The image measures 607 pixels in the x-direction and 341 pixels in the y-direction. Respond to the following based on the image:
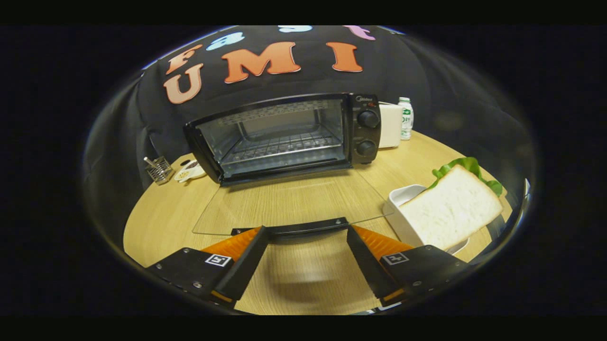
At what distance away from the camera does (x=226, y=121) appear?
247mm

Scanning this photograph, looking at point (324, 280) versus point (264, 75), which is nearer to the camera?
point (324, 280)

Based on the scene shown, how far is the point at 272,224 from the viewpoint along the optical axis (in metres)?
0.232

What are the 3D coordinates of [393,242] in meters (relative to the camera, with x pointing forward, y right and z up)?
(0.100, 0.069, -0.060)

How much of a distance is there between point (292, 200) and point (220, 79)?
799 mm

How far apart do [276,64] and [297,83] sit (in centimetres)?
16.2

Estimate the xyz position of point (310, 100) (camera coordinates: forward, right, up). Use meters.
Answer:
(0.233, 0.004, 0.148)

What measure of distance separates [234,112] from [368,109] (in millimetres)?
236

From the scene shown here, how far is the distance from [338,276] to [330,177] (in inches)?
8.85

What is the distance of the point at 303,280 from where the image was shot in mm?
148

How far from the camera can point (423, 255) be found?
2.61 inches

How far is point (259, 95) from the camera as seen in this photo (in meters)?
0.651

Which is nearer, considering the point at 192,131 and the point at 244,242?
the point at 244,242

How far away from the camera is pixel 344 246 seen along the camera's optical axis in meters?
0.188

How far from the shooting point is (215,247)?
0.095 meters

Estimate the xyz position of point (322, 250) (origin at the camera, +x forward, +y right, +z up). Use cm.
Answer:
(18.7, 1.9, -11.4)

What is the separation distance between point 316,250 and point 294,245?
3.1cm

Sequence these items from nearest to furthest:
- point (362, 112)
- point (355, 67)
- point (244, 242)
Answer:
point (244, 242) < point (362, 112) < point (355, 67)

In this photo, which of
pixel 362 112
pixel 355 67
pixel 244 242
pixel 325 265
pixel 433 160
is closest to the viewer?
pixel 244 242

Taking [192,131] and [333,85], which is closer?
[192,131]

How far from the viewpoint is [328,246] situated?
19.0cm

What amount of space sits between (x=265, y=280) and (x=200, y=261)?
4.81 inches

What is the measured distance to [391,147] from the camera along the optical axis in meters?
0.439
